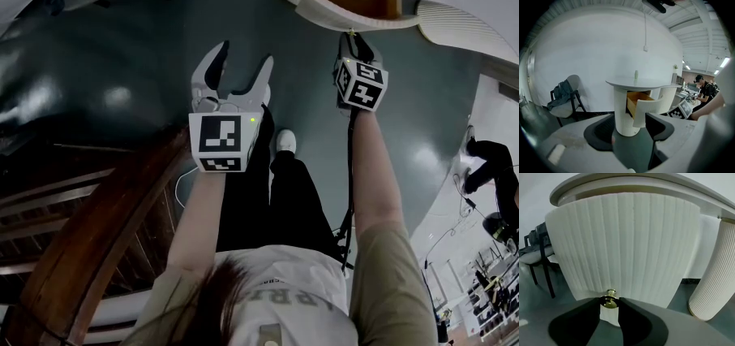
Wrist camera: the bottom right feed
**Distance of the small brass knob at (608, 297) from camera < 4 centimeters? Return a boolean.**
False

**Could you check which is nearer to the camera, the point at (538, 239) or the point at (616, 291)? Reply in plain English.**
Measured from the camera, the closer of the point at (538, 239) and the point at (616, 291) is the point at (616, 291).

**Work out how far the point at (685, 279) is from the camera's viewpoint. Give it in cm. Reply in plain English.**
The point at (685, 279) sits 91.0 centimeters from the camera.

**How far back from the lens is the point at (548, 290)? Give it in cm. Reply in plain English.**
Judging by eye, the point at (548, 290) is 65.4 centimeters from the camera.

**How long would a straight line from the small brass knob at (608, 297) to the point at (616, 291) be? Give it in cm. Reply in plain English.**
distance from the small brass knob at (608, 297) to the point at (616, 291) is roughly 1.6 centimeters

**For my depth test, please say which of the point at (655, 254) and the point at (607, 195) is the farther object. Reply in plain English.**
Checking the point at (655, 254) against the point at (607, 195), the farther from the camera turns out to be the point at (655, 254).

